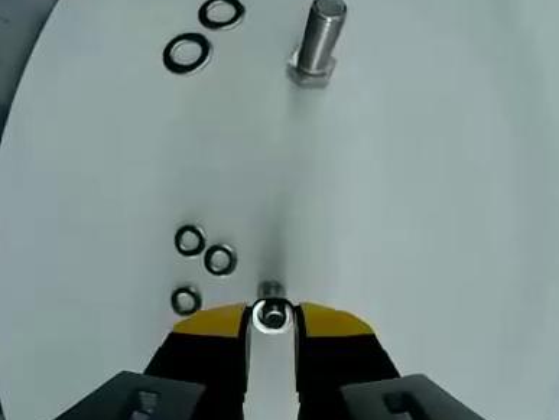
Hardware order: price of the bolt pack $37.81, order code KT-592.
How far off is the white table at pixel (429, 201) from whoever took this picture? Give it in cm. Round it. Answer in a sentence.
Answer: The range from the camera to the white table at pixel (429, 201) is 19 cm.
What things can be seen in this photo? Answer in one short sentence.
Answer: A metal bolt, several metal rings and a gripper with yellow-tipped fingers holding a small metal part are on or above a pale surface.
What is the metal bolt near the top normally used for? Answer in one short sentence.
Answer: It is used to fasten parts together, often with a nut or in a threaded hole.
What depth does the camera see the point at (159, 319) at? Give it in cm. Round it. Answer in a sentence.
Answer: The distance from the camera to the point at (159, 319) comes out to 17 cm.
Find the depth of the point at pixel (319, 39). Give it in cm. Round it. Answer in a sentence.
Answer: The z-distance from the camera to the point at pixel (319, 39) is 14 cm.
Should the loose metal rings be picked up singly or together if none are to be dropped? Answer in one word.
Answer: Singly
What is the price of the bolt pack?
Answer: $37.81
